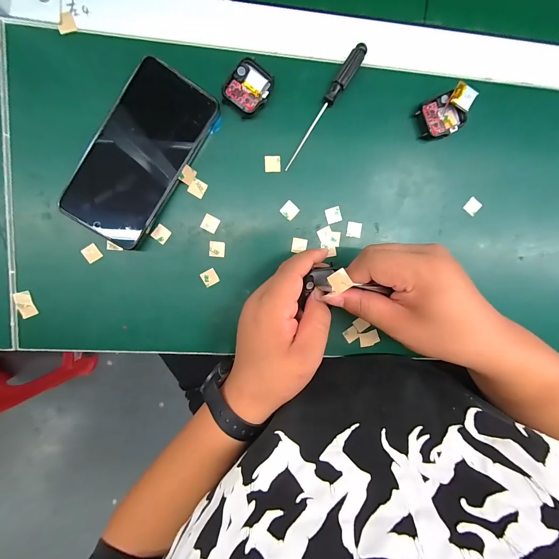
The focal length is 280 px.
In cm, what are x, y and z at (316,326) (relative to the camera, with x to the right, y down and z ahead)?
(3.0, 3.8, 22.3)

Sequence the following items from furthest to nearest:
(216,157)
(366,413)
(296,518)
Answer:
1. (216,157)
2. (366,413)
3. (296,518)

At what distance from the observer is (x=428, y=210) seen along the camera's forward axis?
296 millimetres

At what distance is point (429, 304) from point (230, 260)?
0.184 m

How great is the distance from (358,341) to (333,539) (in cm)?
17.9

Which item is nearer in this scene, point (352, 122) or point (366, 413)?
point (366, 413)

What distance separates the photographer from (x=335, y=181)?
0.285m

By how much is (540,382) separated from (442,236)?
158 millimetres

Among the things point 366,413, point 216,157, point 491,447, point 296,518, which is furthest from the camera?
point 216,157

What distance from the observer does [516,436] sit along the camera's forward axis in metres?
0.193

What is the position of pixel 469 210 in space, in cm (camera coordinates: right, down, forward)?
(20.7, -7.5, 29.9)

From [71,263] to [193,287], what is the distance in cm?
11.9

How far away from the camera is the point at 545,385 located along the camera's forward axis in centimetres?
20.5

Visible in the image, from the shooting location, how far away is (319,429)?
0.228 metres

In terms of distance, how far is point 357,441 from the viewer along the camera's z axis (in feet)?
0.704

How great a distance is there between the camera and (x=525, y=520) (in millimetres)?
146

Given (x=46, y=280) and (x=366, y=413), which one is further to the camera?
(x=46, y=280)

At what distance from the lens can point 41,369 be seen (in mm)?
1003

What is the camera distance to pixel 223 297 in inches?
11.27

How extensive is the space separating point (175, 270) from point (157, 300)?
3.6 centimetres

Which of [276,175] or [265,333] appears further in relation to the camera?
[276,175]

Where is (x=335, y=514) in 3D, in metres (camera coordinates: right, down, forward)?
(0.034, 0.141, 0.165)

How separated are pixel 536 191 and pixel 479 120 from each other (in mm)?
103
